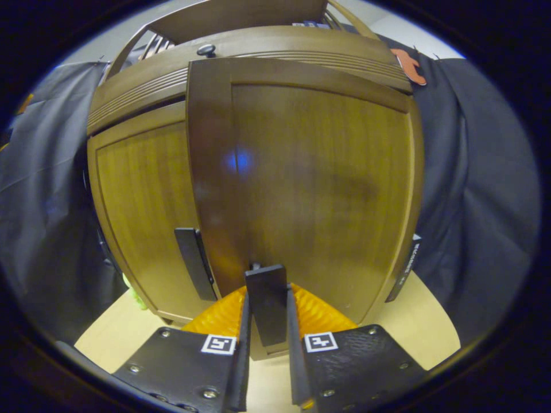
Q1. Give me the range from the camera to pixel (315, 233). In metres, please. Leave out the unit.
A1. 0.155

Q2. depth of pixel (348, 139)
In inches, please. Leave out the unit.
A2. 5.1

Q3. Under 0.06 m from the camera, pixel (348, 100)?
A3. Nope.

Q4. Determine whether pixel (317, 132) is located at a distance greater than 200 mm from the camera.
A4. Nope.

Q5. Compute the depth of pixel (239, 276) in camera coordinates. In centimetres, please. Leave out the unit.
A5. 14.4

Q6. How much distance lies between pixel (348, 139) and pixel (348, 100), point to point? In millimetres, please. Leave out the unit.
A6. 38

